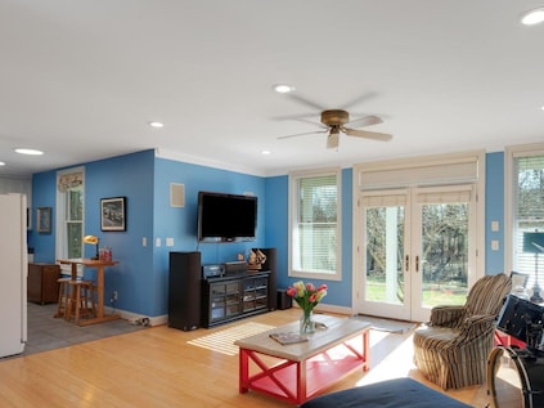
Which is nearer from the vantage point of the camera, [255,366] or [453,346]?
[453,346]

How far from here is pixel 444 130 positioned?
418cm

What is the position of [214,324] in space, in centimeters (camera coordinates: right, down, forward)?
(-80, 172, 533)

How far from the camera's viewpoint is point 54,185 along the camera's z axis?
7.40 meters

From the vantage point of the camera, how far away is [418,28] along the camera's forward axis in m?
2.07

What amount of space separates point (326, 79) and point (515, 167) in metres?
3.22

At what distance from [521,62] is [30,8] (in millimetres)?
2879

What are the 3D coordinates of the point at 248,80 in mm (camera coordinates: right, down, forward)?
(-161, -906, 2861)

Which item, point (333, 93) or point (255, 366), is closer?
point (333, 93)

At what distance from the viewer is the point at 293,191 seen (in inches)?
268

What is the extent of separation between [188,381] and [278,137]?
2.81 m

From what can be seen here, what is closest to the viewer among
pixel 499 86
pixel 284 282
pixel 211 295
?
pixel 499 86

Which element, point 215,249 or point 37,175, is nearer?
point 215,249

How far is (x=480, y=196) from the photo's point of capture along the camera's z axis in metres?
4.79

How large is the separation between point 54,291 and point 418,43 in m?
7.12

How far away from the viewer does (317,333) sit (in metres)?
3.33

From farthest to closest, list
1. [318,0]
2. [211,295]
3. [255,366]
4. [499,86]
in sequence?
[211,295] > [255,366] > [499,86] > [318,0]

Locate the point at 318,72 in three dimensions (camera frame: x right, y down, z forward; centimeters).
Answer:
(33, -91, 268)

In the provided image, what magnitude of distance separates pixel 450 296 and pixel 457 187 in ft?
4.96

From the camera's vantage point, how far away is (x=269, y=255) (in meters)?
6.48

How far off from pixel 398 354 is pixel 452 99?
8.79 ft

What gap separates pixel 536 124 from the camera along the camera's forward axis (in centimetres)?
384

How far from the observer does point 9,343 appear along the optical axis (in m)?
4.12
